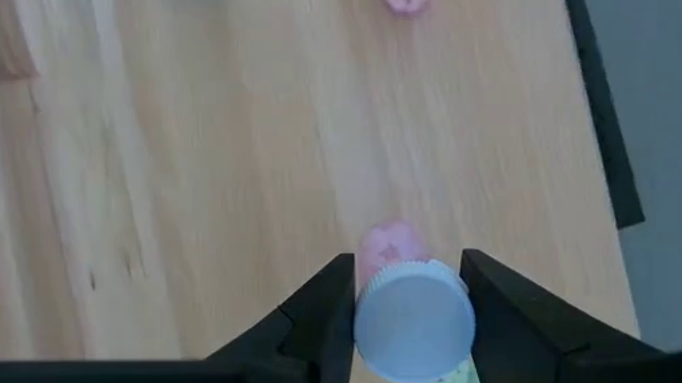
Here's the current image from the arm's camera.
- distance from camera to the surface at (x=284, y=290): 6.8 inches
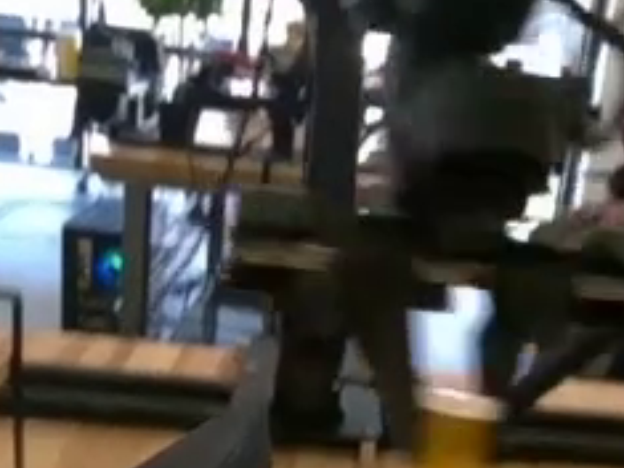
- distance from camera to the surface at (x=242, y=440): 3.6 inches
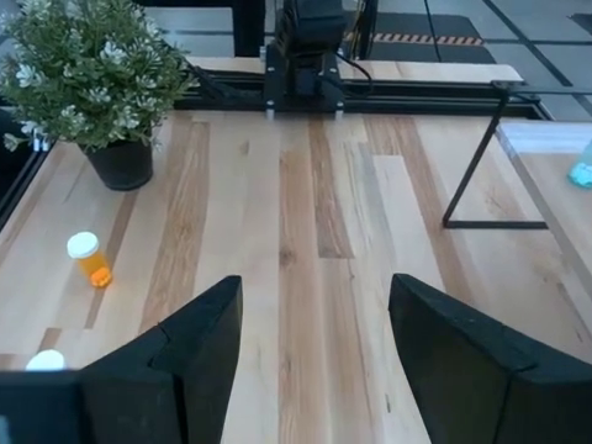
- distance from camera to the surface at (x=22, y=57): 14.1 inches
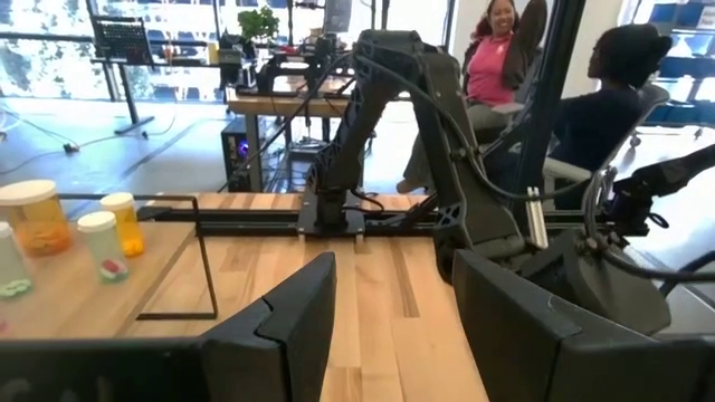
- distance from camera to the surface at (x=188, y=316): 19.5 inches
